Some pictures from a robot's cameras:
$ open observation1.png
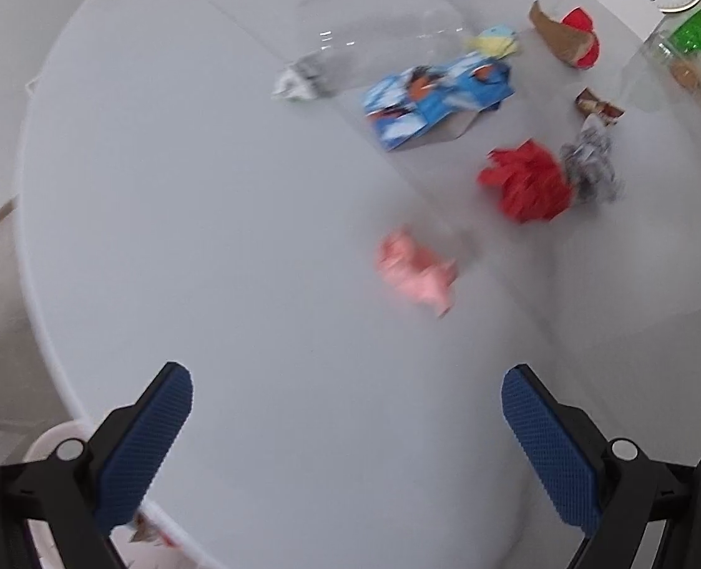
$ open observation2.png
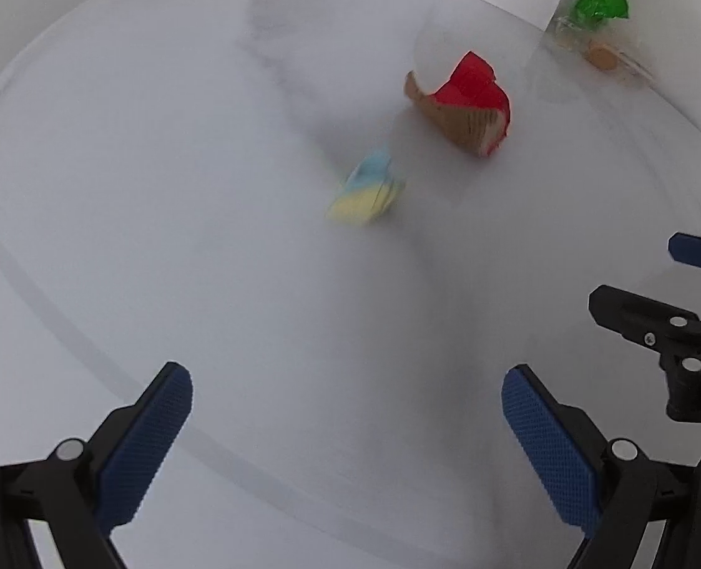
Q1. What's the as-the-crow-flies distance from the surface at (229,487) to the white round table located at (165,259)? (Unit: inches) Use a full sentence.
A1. The surface at (229,487) and the white round table located at (165,259) are 5.6 in apart.

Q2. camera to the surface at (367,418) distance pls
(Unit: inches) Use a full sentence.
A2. The estimated depth of the surface at (367,418) from the camera is 7.9 in.

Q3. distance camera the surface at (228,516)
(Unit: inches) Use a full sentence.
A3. The photo places the surface at (228,516) at a depth of 6.6 in.

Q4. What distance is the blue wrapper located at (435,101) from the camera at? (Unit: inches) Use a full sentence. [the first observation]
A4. From the lens, the blue wrapper located at (435,101) is about 8.7 in away.

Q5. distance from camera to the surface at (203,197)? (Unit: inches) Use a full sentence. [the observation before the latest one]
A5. The distance between the lens and the surface at (203,197) is 8.2 in.

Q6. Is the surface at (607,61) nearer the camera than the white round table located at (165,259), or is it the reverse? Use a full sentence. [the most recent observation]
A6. Of the surface at (607,61) and the white round table located at (165,259), the lower depth value goes to the white round table located at (165,259).

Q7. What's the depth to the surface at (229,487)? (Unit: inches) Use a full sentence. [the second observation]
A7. Seen from the camera, the surface at (229,487) lies at a depth of 6.9 in.

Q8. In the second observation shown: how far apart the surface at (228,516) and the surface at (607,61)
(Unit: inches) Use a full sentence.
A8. The surface at (607,61) lies at a distance from the surface at (228,516) of about 28.2 in.

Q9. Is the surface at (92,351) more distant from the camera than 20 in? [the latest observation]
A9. no

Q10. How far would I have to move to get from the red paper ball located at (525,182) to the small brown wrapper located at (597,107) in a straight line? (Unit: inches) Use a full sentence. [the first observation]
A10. The distance separating the red paper ball located at (525,182) and the small brown wrapper located at (597,107) is roughly 7.9 in.

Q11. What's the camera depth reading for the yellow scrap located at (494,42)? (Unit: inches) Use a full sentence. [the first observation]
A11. Judging by eye, the yellow scrap located at (494,42) is 11.2 in from the camera.

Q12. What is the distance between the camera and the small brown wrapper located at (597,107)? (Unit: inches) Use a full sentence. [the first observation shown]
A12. The range from the camera to the small brown wrapper located at (597,107) is 11.5 in.

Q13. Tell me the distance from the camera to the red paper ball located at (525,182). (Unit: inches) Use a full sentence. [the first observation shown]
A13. The depth of the red paper ball located at (525,182) is 8.1 in.

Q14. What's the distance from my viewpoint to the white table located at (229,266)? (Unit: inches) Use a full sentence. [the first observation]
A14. The white table located at (229,266) appears at a camera distance of 7.7 in.

